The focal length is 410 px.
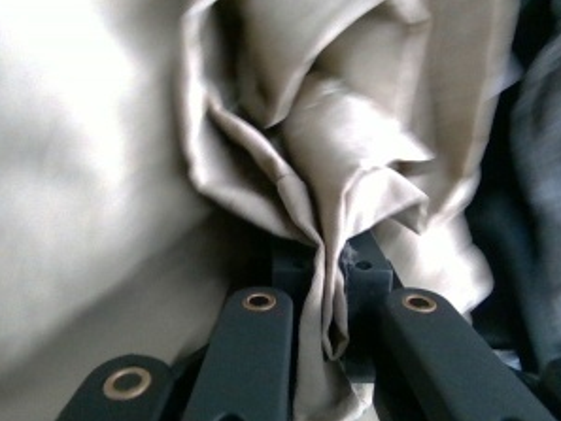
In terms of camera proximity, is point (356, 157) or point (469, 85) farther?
point (469, 85)

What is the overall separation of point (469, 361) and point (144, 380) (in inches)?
1.89

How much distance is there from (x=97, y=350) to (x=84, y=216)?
0.038 meters

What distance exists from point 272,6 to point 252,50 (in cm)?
1.5

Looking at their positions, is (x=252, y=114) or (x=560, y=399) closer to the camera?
(x=560, y=399)

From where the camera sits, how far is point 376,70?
4.77 inches

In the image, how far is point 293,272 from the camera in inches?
3.34

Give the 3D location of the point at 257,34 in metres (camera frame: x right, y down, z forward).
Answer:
(-0.006, -0.047, 0.110)

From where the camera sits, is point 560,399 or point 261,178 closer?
point 560,399

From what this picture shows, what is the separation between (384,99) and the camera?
0.123 metres

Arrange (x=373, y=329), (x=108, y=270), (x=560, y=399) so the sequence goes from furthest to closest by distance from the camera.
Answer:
1. (x=108, y=270)
2. (x=373, y=329)
3. (x=560, y=399)

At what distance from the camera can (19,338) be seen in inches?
3.65

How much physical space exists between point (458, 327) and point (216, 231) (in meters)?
0.084

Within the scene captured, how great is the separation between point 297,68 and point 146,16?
42 millimetres

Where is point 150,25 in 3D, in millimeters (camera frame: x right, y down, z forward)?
(-35, -49, 108)

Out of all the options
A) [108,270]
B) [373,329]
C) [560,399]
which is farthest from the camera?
[108,270]

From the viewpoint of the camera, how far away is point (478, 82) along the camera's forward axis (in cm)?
13.4

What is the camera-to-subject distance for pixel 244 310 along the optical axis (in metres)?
0.073

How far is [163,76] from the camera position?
11.5 cm

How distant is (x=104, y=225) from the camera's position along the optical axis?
0.372ft

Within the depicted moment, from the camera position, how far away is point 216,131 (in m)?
0.116

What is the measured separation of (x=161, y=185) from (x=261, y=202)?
34 mm

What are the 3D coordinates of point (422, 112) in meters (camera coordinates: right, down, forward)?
(0.048, -0.033, 0.138)
